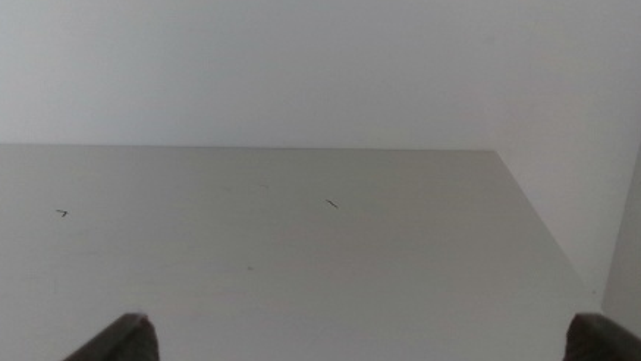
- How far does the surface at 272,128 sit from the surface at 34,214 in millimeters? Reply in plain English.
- The Euclidean distance from the surface at 34,214 to the surface at 272,128 measures 233 mm.
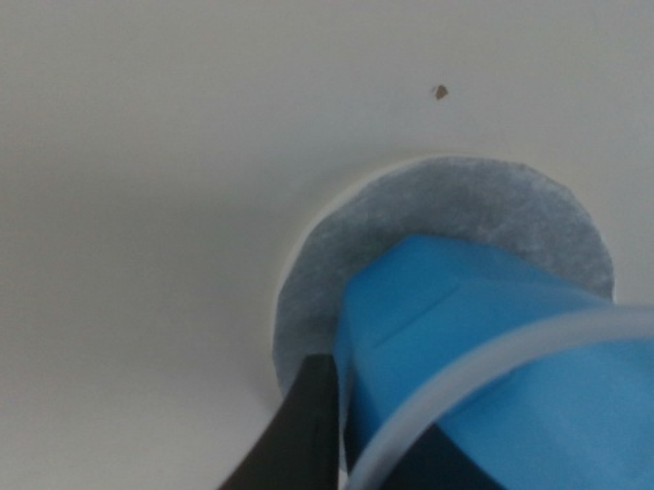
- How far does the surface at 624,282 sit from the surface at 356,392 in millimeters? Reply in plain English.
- The Euclidean distance from the surface at 356,392 to the surface at 624,282 measures 85 mm.
